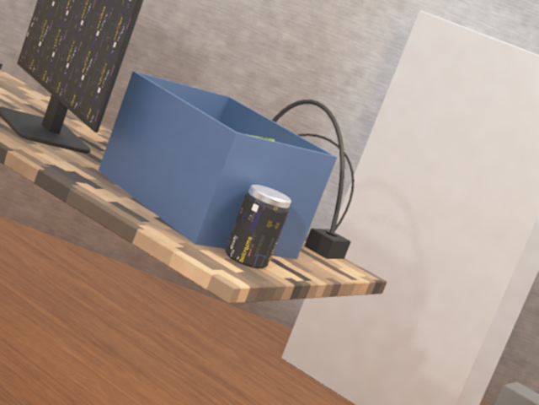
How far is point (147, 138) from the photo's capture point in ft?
7.18

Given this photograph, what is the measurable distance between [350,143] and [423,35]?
0.68 metres

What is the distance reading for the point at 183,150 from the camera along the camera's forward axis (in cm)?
209.8

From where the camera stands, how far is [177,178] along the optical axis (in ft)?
6.89

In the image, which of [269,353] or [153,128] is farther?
[269,353]

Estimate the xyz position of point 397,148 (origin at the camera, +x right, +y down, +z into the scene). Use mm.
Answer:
(459, -193, 3991)

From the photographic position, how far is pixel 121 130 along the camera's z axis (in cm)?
226.2

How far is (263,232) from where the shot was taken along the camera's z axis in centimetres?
200.1

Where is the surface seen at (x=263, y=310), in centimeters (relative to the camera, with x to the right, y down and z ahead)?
(-2.6, 44.9, 463.9)

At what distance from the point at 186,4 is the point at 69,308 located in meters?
1.32

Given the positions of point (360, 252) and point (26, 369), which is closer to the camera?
point (26, 369)

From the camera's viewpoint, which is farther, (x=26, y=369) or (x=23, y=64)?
(x=26, y=369)

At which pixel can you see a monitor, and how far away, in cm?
(72,65), 237.4 cm

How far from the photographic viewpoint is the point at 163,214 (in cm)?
211.5

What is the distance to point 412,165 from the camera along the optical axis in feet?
12.97

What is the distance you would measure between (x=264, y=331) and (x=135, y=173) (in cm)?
236.2

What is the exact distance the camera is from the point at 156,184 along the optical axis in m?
2.15

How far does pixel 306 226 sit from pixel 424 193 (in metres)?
1.81
